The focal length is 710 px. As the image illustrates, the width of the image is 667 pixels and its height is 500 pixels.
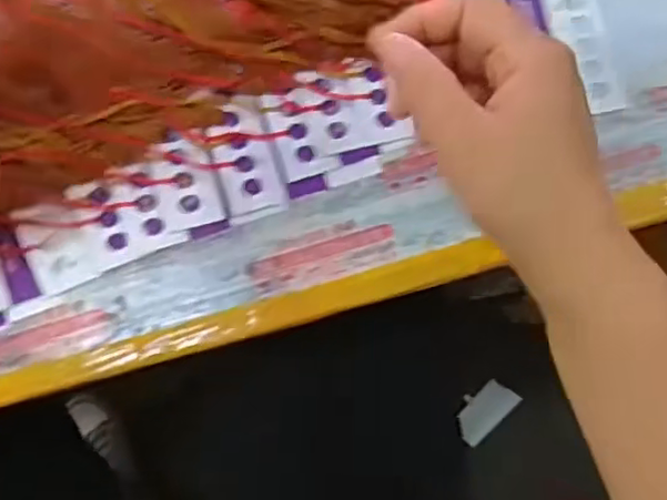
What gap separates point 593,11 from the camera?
0.41 metres

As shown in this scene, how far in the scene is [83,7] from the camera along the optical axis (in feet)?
1.21

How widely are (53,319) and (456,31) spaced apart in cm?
25.0

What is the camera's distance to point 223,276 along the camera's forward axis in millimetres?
379

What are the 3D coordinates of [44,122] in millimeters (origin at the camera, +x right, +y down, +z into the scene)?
(-153, -67, 370)

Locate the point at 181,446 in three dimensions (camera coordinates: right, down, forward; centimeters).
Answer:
(-16.6, 21.2, 75.8)

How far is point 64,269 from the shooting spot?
0.37 m

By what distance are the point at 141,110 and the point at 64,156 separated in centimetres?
4.7

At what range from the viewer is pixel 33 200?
0.37 m

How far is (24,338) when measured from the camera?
370mm

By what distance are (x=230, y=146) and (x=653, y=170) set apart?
241 mm

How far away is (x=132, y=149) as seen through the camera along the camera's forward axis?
0.38 meters

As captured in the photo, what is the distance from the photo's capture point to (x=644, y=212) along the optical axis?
41.1cm

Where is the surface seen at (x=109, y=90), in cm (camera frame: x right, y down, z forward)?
(-12.0, -8.5, 37.3)

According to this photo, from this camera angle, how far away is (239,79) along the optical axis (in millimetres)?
387

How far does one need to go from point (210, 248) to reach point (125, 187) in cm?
5.6
